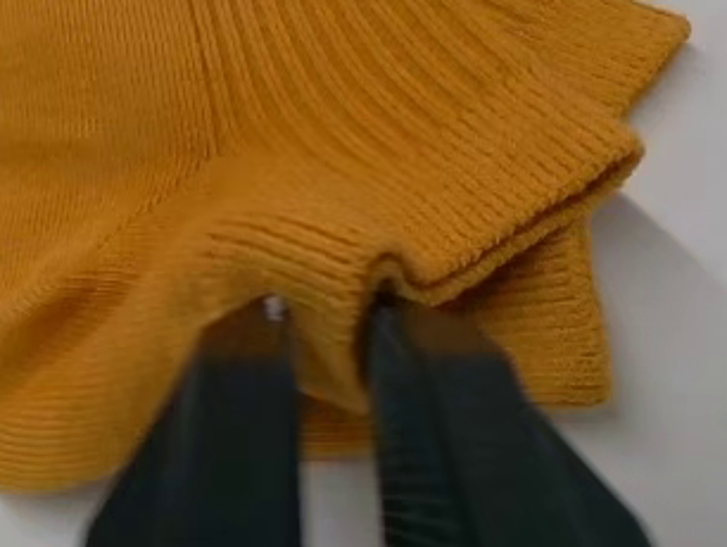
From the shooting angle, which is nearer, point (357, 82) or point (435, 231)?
point (435, 231)

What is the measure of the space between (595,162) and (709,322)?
29mm

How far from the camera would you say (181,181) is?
13.5cm

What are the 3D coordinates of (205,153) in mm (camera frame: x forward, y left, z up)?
(137, 24, 18)

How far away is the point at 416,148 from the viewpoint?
0.130 metres

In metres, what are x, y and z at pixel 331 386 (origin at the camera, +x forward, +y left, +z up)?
(0.105, 0.004, -0.013)

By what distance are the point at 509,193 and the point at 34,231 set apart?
2.72 inches

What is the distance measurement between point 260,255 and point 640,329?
0.056 meters

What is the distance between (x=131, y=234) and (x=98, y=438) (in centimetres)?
3.0

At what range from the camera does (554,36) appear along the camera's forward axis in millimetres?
141

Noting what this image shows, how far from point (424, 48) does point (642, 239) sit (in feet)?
0.134

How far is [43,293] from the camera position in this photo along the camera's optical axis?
0.124 metres

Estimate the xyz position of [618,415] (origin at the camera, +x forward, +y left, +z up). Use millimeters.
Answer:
(124, -32, -18)

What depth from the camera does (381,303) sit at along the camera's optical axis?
98 mm

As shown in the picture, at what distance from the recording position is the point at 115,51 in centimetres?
14.2

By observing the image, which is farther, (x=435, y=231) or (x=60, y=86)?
(x=60, y=86)

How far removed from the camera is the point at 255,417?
7.4 cm

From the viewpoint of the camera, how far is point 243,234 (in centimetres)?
10.2

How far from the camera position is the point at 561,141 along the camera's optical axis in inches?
4.75

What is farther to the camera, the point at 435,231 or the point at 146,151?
the point at 146,151
